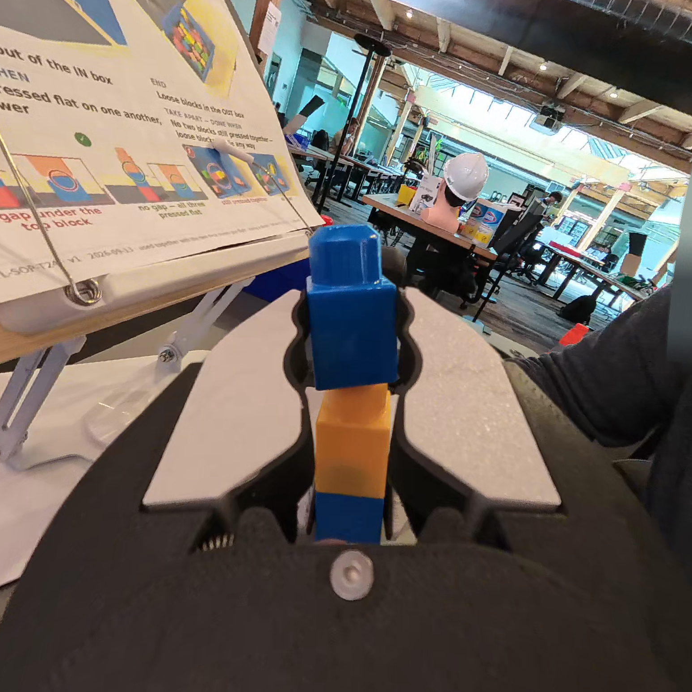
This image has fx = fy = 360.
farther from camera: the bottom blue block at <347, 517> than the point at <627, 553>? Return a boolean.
True
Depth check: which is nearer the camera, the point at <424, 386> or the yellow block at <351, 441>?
The point at <424, 386>.
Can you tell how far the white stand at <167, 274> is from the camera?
157 millimetres.
